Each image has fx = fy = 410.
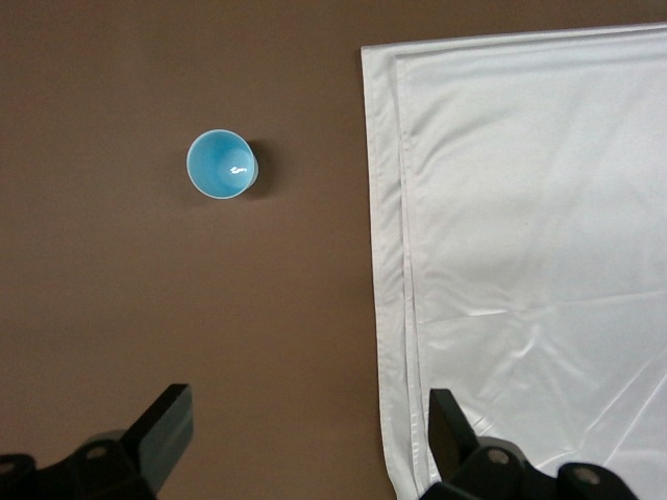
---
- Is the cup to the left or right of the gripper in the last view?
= left
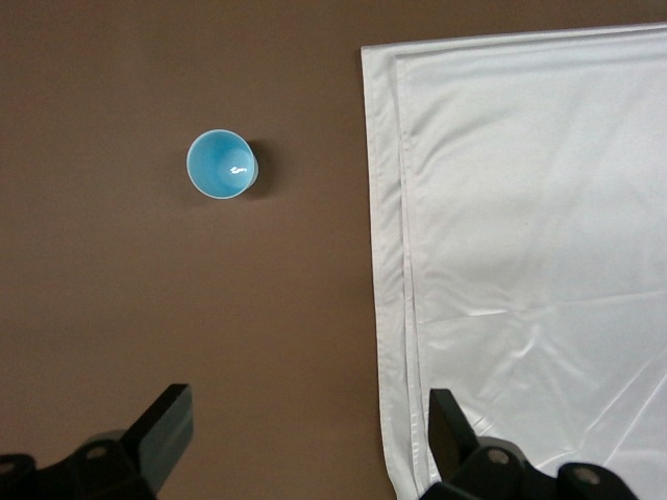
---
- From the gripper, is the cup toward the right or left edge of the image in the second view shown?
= left
